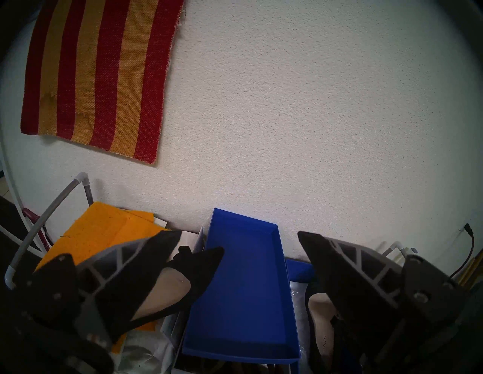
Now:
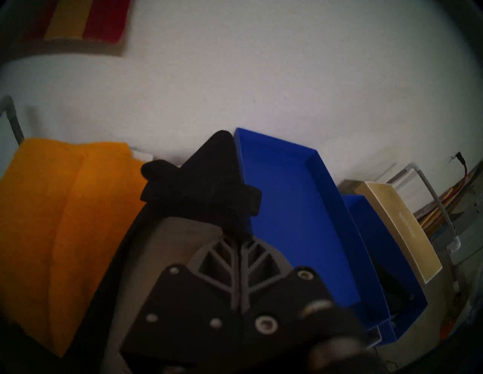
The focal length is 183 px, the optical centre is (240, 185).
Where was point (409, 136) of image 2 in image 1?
[388, 217]
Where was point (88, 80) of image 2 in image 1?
[137, 175]
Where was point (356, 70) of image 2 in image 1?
[303, 174]
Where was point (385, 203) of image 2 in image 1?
hidden
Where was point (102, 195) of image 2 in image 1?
[131, 240]
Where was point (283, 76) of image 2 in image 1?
[248, 181]
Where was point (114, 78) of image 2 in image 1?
[151, 177]
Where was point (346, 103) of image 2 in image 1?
[302, 195]
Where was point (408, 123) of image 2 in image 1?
[380, 206]
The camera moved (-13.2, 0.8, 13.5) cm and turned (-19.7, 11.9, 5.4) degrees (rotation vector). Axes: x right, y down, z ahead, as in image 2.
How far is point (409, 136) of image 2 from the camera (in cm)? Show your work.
In image 1: (388, 217)
Lens distortion: too large to triangulate
Estimated depth ≈ 41.4 cm
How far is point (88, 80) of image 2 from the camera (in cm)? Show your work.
In image 1: (137, 175)
Lens distortion: too large to triangulate
Estimated depth ≈ 19.0 cm
